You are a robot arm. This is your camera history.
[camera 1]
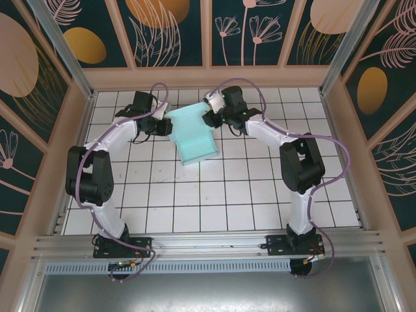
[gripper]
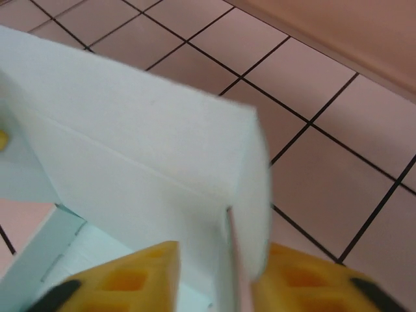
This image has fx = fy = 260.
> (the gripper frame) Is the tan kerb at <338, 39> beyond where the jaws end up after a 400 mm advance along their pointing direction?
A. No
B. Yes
A.
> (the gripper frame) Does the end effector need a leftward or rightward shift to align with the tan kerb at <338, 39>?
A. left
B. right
B.
